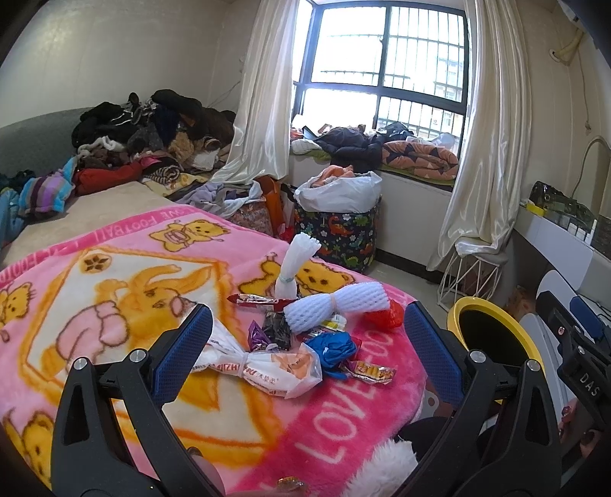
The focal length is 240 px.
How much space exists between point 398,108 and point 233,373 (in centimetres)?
245.7

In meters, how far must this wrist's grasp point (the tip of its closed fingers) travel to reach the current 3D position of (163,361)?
0.084

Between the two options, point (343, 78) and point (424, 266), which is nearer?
point (424, 266)

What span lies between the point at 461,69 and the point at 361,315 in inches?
99.47

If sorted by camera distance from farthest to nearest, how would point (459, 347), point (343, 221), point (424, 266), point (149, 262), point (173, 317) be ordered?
point (424, 266), point (343, 221), point (149, 262), point (173, 317), point (459, 347)

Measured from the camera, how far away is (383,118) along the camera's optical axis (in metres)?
2.026

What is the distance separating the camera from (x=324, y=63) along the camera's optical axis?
2124mm

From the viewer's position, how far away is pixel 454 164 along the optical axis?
4.017 ft

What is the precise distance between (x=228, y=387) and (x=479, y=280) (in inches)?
51.96

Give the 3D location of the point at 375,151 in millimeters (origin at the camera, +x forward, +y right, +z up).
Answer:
(1443, 467, 614)

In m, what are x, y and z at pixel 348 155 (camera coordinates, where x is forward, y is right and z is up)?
(1.511, 0.292, 0.594)

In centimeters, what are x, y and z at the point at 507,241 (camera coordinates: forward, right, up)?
(106.0, 125.6, 1.1)

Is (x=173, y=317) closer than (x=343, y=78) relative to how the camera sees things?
Yes

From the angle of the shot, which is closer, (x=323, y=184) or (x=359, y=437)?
(x=359, y=437)

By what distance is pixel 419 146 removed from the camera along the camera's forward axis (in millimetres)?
1345

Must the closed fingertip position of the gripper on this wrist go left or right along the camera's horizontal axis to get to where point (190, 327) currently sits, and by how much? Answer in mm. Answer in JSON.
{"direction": "left", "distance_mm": 48}

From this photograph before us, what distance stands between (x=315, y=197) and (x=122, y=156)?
4.371 feet

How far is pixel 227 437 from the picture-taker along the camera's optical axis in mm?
166

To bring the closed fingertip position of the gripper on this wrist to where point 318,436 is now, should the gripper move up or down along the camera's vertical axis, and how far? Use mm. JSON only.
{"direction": "down", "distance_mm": 170}

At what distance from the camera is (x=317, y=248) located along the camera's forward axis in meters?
0.317

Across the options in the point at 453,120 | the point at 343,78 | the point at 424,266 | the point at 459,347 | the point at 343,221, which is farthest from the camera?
the point at 343,78

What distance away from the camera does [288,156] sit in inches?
68.07

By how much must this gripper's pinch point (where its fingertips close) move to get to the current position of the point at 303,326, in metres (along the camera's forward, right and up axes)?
(0.169, -0.003, -0.076)

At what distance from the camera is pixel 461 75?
1.453 m

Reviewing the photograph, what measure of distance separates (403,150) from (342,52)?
1634 mm

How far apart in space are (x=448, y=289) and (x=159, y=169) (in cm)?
209.8

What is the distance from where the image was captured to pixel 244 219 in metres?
1.424
